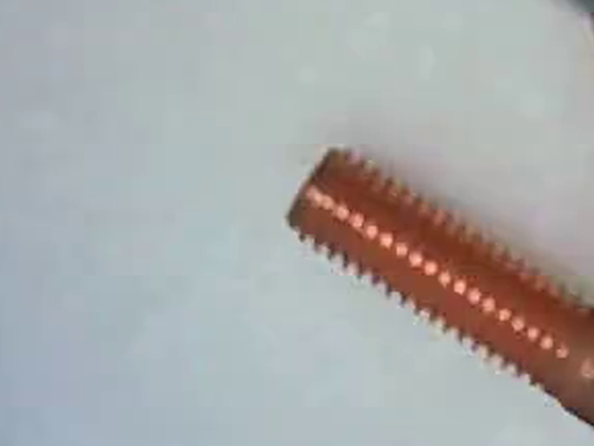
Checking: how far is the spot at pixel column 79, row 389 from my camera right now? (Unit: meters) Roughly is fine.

0.16

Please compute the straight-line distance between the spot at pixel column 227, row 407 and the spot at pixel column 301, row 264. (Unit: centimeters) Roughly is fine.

3

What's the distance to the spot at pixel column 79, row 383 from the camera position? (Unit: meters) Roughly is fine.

0.16

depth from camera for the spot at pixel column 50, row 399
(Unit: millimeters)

160

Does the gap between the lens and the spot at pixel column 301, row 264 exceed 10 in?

No

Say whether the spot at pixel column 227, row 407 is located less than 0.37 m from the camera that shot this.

Yes

